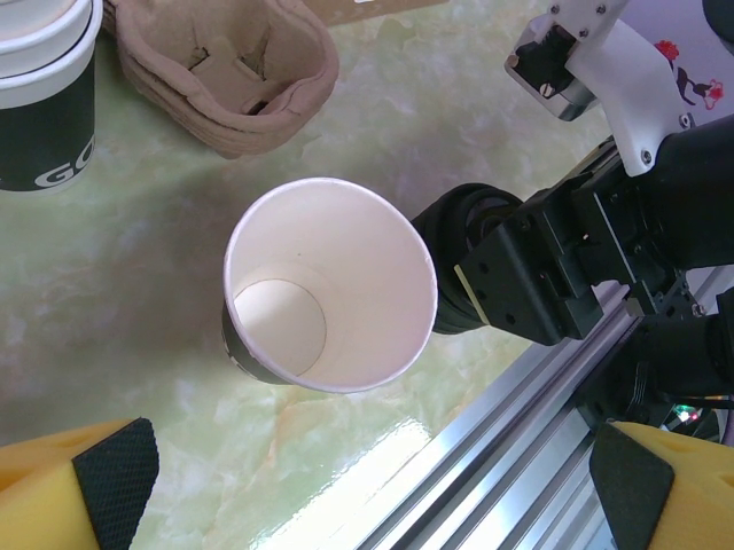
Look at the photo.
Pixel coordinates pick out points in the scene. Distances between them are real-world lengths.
How far is the spot at pixel (68, 354) to the spot at pixel (399, 241)?
Answer:
17.5 cm
What depth would a depth sensor at the camera report for the spot at pixel (703, 48)?
Answer:
52.1 cm
Determine the distance from the spot at pixel (44, 170) to the spot at pixel (188, 423).
Answer:
14.4 cm
From this vantage point, how far off is the spot at pixel (101, 298)?
Answer:
23.8 cm
